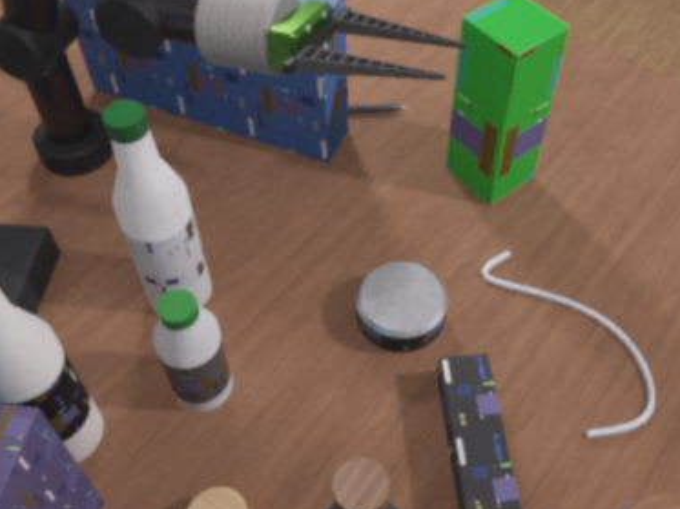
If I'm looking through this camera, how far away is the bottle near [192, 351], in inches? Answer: 25.0 inches
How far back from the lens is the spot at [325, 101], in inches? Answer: 31.8 inches
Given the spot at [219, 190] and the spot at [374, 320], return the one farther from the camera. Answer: the spot at [219, 190]
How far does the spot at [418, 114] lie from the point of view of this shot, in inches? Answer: 36.5 inches
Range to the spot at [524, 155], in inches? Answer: 32.1 inches
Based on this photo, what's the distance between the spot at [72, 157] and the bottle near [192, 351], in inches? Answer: 12.8 inches
